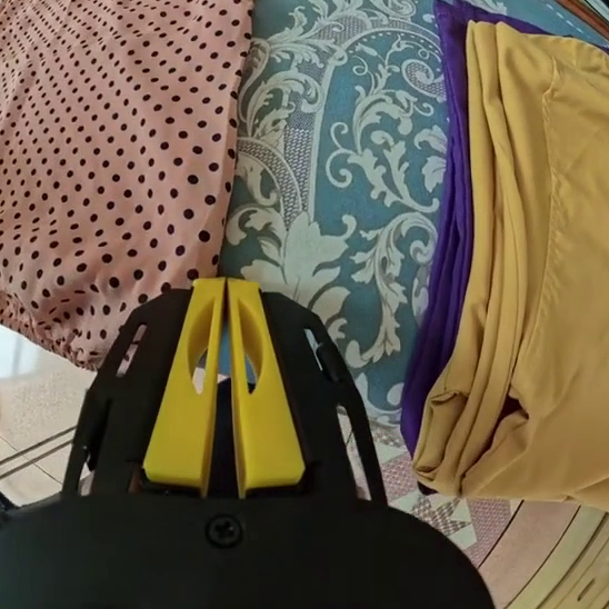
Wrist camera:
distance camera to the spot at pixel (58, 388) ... 95 centimetres.
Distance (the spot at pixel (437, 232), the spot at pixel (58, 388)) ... 135 centimetres.
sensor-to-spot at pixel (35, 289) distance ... 20 centimetres.
